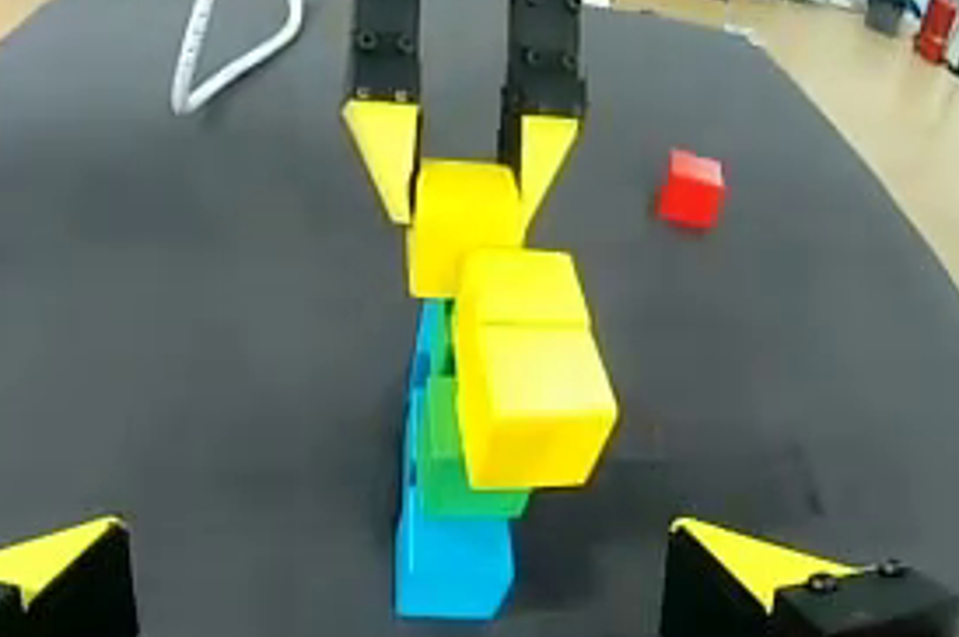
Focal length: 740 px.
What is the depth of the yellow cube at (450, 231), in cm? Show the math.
True span ≈ 3.2 cm
Edge pixels: (411, 231), (523, 231)
Span in pixels = 523 - 411 = 112 px
Depth = focal length · true span / span in pixels = 740 · 3.2 / 112 = 21.1 cm
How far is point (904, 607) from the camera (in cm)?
6.1
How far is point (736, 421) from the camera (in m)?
0.282
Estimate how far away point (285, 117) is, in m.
0.437
